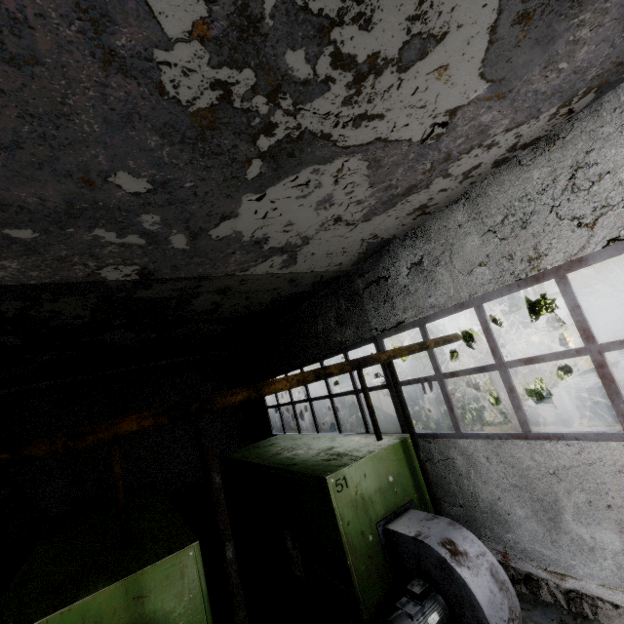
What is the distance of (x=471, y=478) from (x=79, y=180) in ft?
25.0

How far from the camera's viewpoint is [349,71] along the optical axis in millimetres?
2707

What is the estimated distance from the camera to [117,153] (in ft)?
9.43

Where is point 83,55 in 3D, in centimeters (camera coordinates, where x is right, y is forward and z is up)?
(-152, 208, 171)

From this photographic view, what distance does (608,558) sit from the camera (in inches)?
174

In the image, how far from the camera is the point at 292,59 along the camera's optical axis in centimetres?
248

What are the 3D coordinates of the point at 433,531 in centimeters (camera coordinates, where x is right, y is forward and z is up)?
(176, 453, -319)

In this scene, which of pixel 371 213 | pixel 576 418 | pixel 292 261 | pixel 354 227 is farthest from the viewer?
pixel 576 418

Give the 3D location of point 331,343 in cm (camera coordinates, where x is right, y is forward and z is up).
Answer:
(60, 929, -94)

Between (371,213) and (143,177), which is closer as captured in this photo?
(143,177)

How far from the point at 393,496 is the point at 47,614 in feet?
15.0

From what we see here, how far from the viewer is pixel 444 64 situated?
2.90 metres

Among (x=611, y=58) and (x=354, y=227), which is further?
(x=354, y=227)

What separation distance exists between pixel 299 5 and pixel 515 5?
1.82m

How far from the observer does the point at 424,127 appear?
3.64 m

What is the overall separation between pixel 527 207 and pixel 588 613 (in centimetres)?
621

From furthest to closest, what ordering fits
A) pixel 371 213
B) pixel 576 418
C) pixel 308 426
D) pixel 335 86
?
pixel 308 426 → pixel 576 418 → pixel 371 213 → pixel 335 86

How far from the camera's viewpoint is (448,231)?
232 inches

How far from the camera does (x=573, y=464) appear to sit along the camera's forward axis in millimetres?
4652

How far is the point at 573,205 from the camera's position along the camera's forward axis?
170 inches

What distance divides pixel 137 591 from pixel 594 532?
6092 millimetres

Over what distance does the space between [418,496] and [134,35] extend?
22.8ft

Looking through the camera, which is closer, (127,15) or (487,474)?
(127,15)
